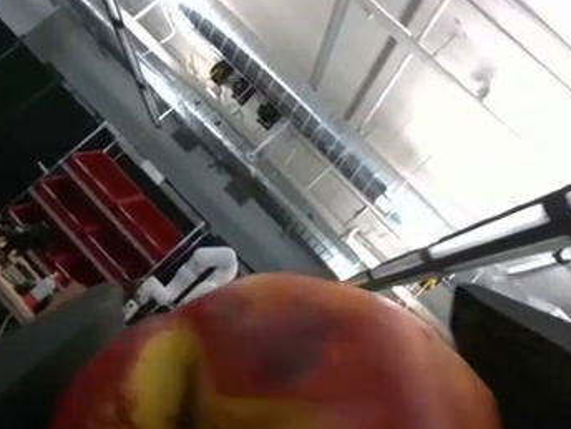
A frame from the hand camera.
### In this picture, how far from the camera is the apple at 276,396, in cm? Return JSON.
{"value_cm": 6.5}

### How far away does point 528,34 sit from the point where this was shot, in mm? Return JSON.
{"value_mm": 2770}

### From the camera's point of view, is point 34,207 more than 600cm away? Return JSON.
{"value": false}

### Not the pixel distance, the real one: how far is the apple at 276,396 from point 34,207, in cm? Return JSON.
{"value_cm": 480.7}

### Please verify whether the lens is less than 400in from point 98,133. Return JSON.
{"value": true}

